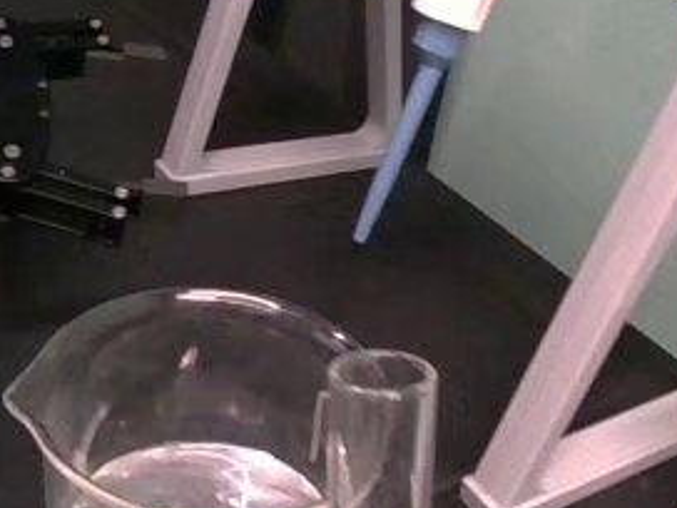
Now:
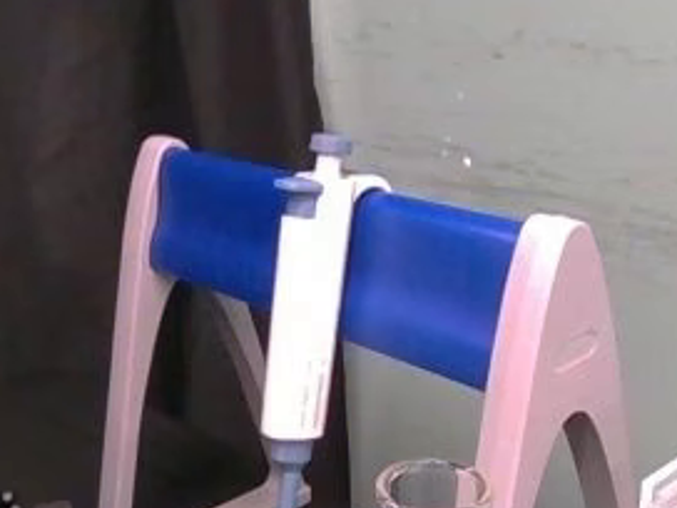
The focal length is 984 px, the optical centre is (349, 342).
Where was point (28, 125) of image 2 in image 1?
out of view
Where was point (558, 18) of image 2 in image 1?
out of view
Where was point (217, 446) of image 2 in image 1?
[307, 87]
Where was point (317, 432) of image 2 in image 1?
[477, 25]
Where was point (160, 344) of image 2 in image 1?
out of view
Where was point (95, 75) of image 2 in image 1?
out of view
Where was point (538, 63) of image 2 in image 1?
out of view
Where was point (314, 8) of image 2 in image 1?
out of view
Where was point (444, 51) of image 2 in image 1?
out of view
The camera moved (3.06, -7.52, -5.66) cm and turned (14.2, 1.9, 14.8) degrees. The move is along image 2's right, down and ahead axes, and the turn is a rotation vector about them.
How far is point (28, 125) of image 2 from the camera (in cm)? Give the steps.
Match in image 1: out of view, so can't triangulate
Depth by eye ≈ 84.3 cm
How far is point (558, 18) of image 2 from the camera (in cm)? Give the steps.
Match in image 1: out of view, so can't triangulate
Depth by eye ≈ 78.9 cm
